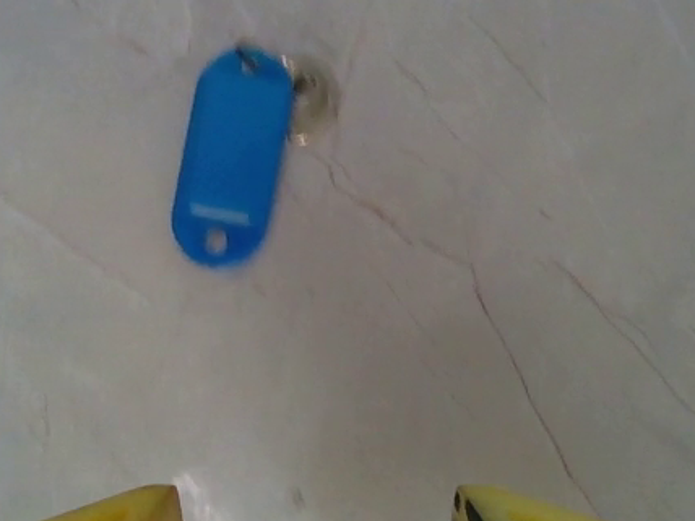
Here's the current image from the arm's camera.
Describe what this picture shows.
A blue plastic tag with a metal ring lies on a pale, marble-patterned surface, with two yellow gripper tips at the bottom edge.
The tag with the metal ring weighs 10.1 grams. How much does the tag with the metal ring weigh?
10.1 grams
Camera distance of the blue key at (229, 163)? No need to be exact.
14 cm
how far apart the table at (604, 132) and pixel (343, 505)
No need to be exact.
9 cm
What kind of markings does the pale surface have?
It has thin, dark reddish-brown veins running across it like marble.
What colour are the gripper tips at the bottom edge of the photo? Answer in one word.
Yellow
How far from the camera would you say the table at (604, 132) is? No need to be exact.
13 cm
